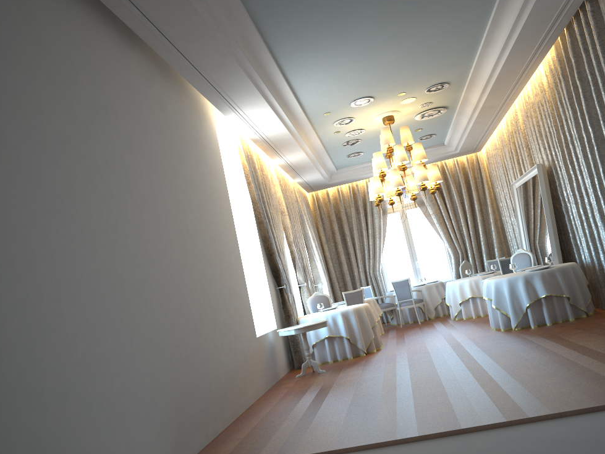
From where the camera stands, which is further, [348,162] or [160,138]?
[348,162]

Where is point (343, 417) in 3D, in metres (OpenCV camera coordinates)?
(0.39, 1.84, 5.32)

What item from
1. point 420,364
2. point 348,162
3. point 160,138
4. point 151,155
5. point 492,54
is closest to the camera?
point 151,155

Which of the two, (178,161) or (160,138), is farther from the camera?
(178,161)

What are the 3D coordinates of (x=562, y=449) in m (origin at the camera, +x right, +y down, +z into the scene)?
(1.61, 1.39, 3.43)

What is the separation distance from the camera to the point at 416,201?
50.9ft

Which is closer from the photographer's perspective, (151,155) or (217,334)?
(151,155)

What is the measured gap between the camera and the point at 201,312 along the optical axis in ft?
19.8

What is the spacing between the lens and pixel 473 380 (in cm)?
574

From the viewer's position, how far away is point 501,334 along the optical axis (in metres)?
8.53

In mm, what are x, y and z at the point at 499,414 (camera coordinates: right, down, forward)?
(1547, 1472, 4335)

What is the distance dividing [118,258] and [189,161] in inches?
99.8

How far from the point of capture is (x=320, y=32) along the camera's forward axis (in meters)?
6.74

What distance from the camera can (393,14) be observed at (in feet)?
21.9

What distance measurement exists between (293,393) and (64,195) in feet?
14.4

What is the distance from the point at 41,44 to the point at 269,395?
5.18 m

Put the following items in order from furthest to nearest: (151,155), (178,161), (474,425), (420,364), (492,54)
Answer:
(492,54) → (420,364) → (178,161) → (151,155) → (474,425)

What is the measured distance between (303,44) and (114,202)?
3.56 meters

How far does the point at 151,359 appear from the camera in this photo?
463 cm

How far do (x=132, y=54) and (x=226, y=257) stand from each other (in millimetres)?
2868

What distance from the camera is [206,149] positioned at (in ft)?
24.9

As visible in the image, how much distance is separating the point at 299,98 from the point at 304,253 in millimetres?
4551

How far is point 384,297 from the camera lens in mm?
13739
